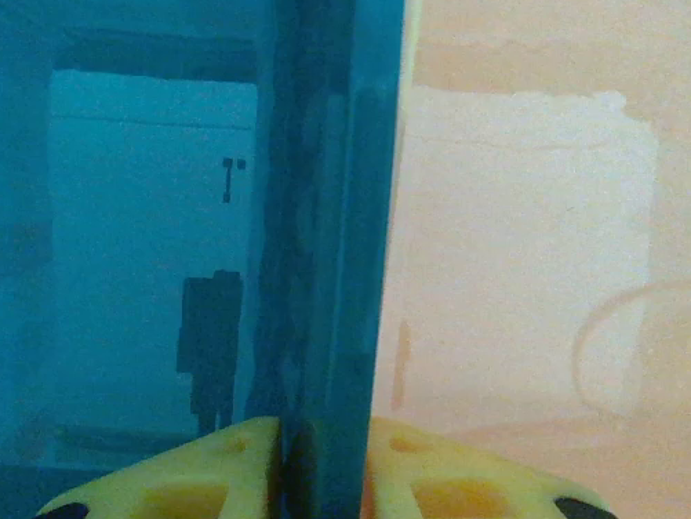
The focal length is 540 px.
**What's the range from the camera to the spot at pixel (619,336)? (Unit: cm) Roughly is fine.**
14 centimetres

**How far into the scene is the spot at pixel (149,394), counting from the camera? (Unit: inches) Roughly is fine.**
5 inches

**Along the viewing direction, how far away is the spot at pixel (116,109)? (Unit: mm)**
120 millimetres

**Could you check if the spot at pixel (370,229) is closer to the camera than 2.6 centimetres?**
no

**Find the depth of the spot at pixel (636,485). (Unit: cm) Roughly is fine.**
15 centimetres

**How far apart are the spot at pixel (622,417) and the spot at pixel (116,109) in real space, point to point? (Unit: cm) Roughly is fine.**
15 centimetres

